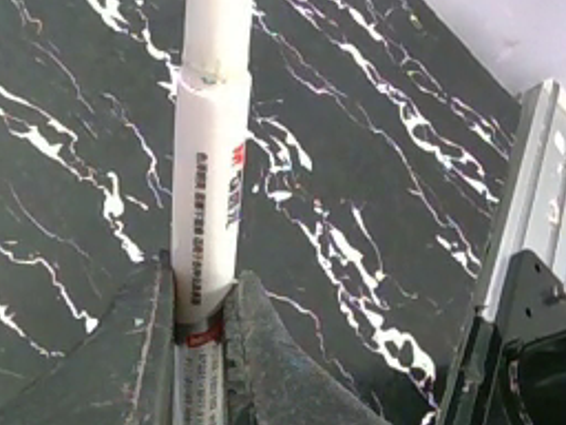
Operator: If you measured straight from the surface at 502,27 to the surface at 71,202 with a ruler, what would you get? Answer in cm.
Robot: 43.1 centimeters.
Operator: If you measured straight from the surface at 45,142 to the surface at 388,96 with a ruler, what would you get? Answer in cm.
Robot: 25.1 centimeters.
Operator: If you measured straight from the surface at 350,291 to the surface at 69,233 with a ruler, what would you get? Answer in cm.
Robot: 15.9 centimeters.
Operator: distance from camera to the surface at 45,142? Answer in cm.
Robot: 35.3 centimeters.
Operator: How far away from the viewer does the surface at 350,291 sit? Answer in cm.
Robot: 44.4 centimeters.
Operator: The surface at 388,96 and the surface at 71,202: which one is nearer to the camera?
Robot: The surface at 71,202.
